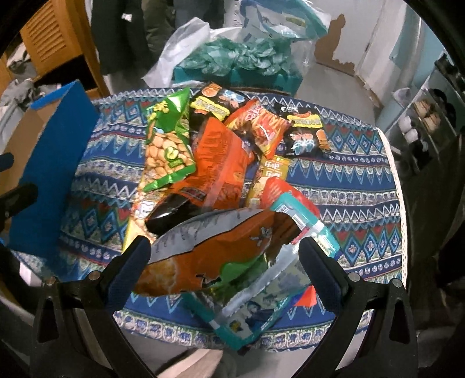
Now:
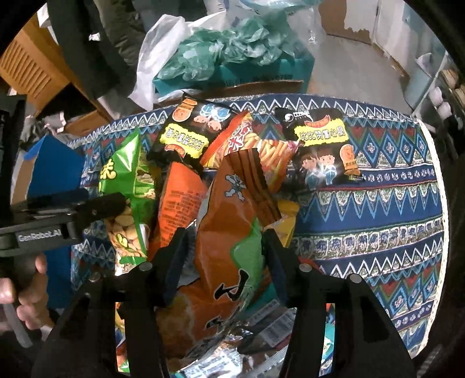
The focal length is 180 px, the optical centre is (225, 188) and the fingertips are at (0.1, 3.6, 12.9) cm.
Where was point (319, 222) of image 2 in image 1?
[302, 178]
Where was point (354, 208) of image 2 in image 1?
[326, 173]
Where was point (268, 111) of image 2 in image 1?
[269, 104]
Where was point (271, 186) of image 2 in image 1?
[273, 143]
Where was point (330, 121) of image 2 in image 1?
[311, 115]
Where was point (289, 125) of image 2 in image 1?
[282, 114]
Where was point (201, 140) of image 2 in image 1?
[224, 110]
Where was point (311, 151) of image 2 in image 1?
[298, 130]
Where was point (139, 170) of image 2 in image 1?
[184, 114]
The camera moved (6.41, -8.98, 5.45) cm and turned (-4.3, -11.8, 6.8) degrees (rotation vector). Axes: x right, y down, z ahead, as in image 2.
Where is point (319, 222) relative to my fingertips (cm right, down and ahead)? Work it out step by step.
Same point in image 1: (302, 178)
Lens distortion: too large to triangulate
Depth by eye ≈ 17.8 cm
Right of the camera ≈ 10.6 cm
Down from the camera ≈ 3.9 cm
Offset = (right, down, depth) - fingertips = (10.6, 3.9, 17.8) - (0.1, 3.6, 12.9) = (10.5, 0.3, 4.9) cm
Between the fingers? no
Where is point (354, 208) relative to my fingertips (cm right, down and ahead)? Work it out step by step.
Same point in image 1: (326, 173)
Lens distortion: too large to triangulate
Depth by eye ≈ 17.1 cm
Right of the camera ≈ 15.3 cm
Down from the camera ≈ 2.3 cm
Offset = (right, down, depth) - fingertips = (15.3, 2.3, 17.1) - (0.1, 3.6, 12.9) = (15.2, -1.3, 4.2) cm
Between the fingers? no
